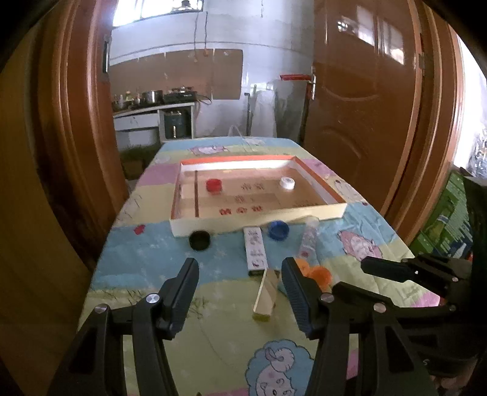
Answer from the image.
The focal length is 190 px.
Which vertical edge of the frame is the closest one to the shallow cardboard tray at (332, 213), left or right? right
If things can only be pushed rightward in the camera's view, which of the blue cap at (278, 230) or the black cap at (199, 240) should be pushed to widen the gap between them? the blue cap
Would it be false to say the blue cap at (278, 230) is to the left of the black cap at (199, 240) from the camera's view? yes
